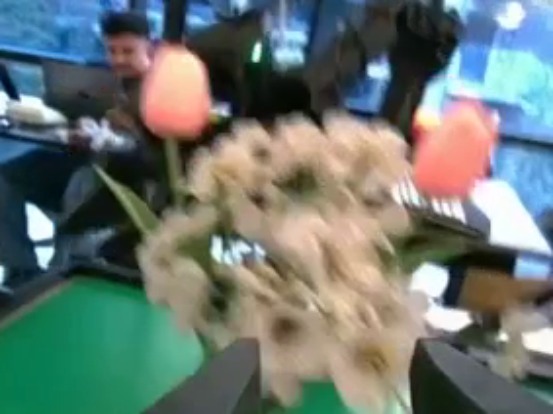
Query: Does nudging the pink flower at (174, 88) on its right side, as the camera sees it, move it closer or farther, relative to the laptop at (83, 88)?
Result: closer
Query: If the true camera distance of the laptop at (83, 88) were mistakenly recorded as the distance of the pink flower at (174, 88), would the recorded value for the pink flower at (174, 88) be too high or too low?
Result: too high
Query: Is a left pan the correct fix for the pink flower at (174, 88) being off-centre?
Result: yes
